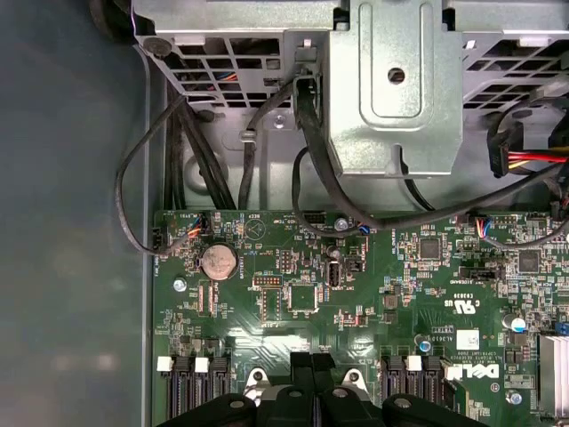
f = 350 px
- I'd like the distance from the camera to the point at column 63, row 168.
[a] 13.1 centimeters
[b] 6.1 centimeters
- a
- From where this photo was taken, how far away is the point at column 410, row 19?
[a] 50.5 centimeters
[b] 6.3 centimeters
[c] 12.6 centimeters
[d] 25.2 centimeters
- c
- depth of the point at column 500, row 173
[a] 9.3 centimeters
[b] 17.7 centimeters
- b
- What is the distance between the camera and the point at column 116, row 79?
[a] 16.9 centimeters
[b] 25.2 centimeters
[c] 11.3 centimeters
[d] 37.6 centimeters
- a
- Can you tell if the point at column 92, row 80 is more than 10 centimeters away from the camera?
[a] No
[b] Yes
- b
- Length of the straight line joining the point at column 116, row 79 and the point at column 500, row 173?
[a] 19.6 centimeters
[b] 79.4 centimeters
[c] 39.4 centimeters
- a
